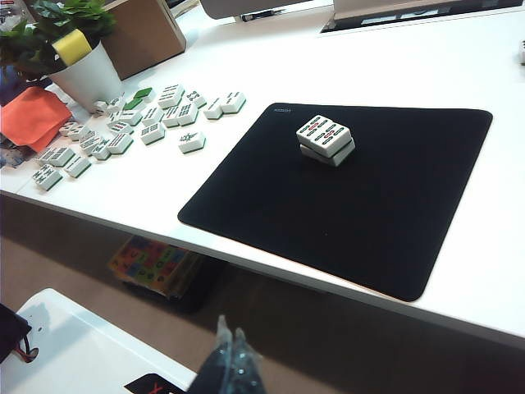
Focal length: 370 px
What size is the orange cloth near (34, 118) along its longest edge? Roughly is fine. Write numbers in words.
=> seven inches
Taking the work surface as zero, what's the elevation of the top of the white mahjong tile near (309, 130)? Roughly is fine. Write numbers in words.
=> two inches
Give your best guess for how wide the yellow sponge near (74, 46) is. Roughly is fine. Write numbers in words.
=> three inches
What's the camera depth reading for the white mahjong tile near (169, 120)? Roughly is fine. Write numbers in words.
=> thirty inches
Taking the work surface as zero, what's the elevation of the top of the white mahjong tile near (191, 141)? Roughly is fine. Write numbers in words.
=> one inch
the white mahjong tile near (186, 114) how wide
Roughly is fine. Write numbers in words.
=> two inches
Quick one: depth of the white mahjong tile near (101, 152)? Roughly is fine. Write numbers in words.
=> thirty-one inches
